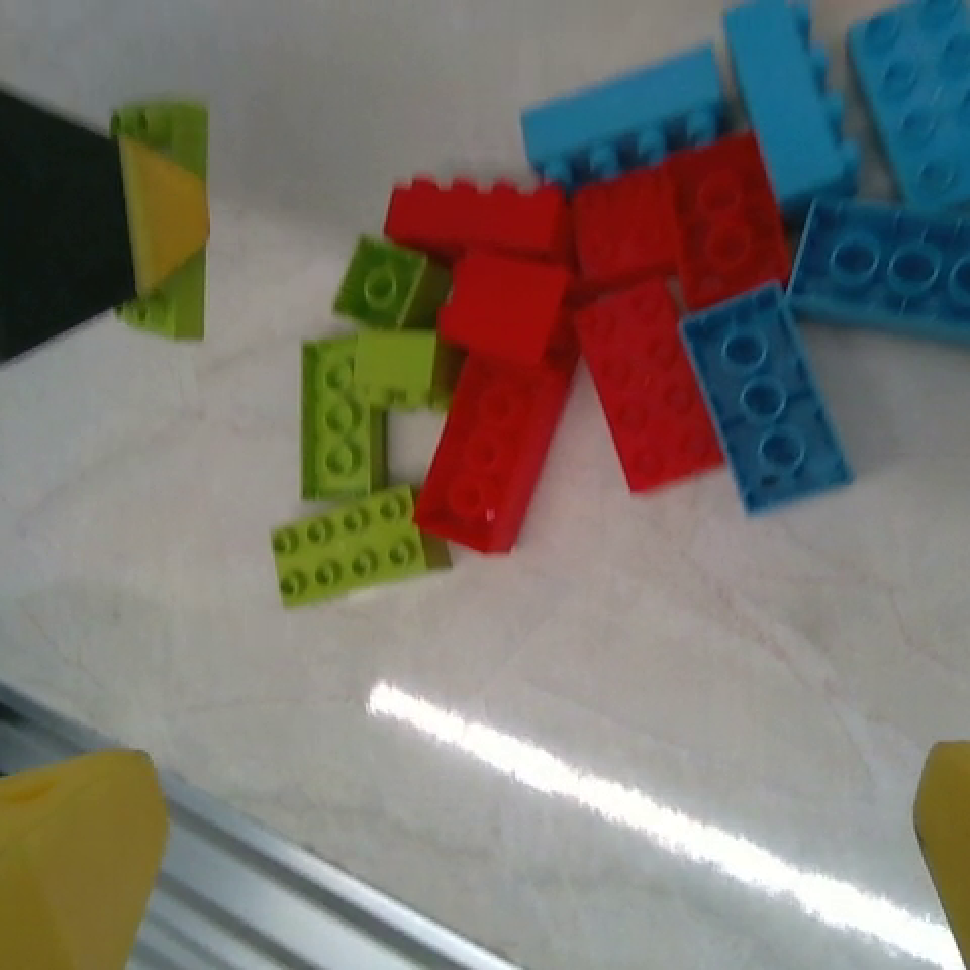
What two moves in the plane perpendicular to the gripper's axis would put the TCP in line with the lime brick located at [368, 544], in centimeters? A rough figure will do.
Move 6 centimeters to the left and 7 centimeters down.
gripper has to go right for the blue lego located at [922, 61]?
yes
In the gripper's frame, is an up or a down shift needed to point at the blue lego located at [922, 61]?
For pointing at the blue lego located at [922, 61], the required vertical shift in gripper coordinates is up.
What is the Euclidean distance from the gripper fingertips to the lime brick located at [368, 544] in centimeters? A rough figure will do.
The gap is 20 centimeters.
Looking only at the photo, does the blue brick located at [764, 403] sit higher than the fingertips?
Yes.
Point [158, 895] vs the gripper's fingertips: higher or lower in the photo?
Point [158, 895] is lower in the photo.
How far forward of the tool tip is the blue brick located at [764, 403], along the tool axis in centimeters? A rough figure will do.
Something like 16 centimeters.
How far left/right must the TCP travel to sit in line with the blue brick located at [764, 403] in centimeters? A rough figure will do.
I'd say 7 centimeters to the right.
